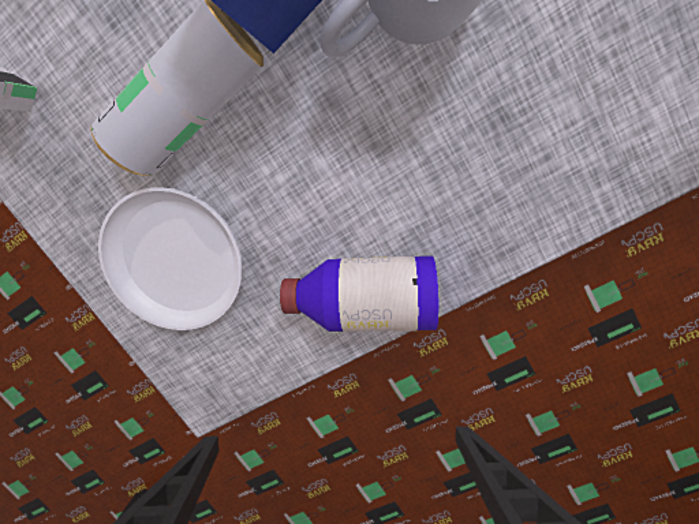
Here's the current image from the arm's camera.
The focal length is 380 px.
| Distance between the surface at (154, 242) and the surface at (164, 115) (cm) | 12.6 cm |
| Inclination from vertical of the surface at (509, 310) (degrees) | 90 degrees |
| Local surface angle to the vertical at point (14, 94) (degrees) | 0 degrees |
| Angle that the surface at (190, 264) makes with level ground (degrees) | 0 degrees |
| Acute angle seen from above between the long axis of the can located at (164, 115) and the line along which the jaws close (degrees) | 38 degrees |
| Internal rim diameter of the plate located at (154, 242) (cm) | 12.6 cm |
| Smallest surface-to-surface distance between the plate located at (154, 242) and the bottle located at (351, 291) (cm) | 4.1 cm |
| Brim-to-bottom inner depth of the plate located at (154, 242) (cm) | 1.4 cm |
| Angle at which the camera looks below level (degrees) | 73 degrees |
